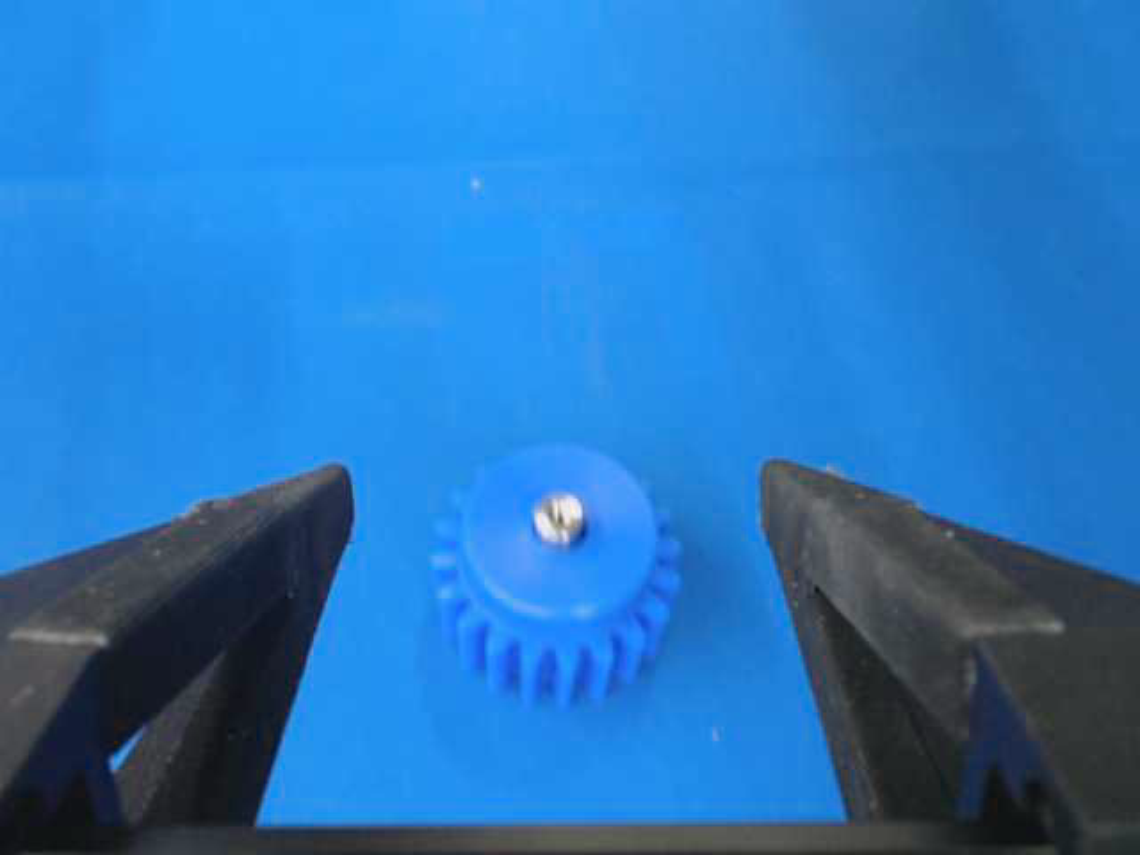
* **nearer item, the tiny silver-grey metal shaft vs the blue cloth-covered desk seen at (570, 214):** the tiny silver-grey metal shaft
